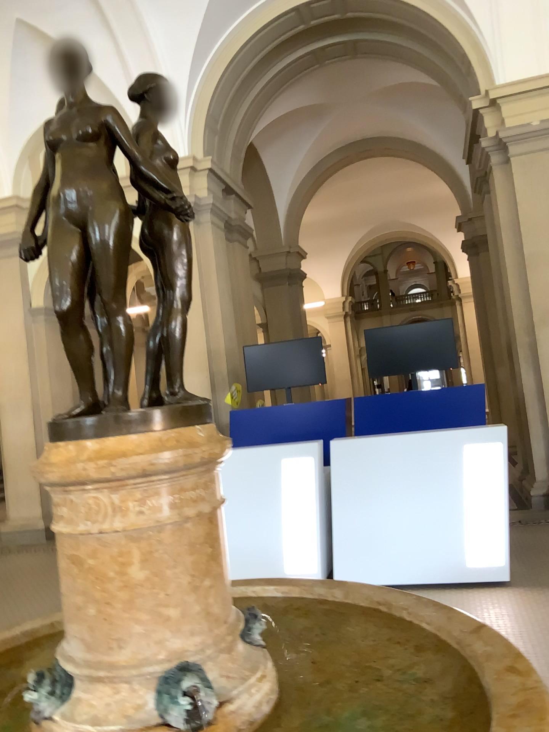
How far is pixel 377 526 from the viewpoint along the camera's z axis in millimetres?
4691

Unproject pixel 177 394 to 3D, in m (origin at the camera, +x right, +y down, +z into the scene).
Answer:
(-0.27, 0.09, 1.70)

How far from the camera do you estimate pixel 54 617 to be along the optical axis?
2236mm

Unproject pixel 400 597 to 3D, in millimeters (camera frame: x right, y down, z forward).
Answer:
(440, 825, 2158)

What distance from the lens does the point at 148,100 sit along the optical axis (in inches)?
70.0

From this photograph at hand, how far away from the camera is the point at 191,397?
169 cm

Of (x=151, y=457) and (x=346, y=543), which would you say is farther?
(x=346, y=543)

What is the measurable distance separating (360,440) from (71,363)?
3.41m

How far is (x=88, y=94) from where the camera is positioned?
1.57 meters

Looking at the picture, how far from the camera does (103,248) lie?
4.96 feet

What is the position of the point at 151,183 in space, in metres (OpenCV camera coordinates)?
(-0.33, -0.48, 1.63)

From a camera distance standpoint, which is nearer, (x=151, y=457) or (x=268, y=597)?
(x=151, y=457)

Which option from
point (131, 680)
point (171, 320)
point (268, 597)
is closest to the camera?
point (131, 680)

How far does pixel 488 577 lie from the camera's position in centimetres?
451

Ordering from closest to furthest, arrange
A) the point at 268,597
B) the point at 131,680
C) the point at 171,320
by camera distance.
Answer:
the point at 131,680 → the point at 171,320 → the point at 268,597

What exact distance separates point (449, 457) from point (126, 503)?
3.52 m

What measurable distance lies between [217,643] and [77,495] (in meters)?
0.52

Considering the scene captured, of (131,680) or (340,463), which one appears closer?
(131,680)

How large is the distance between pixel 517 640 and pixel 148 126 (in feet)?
11.0

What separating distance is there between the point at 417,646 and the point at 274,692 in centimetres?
54

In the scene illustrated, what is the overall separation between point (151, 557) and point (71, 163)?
1.00 m

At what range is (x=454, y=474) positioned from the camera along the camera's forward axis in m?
4.55

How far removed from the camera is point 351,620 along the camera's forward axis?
2166mm
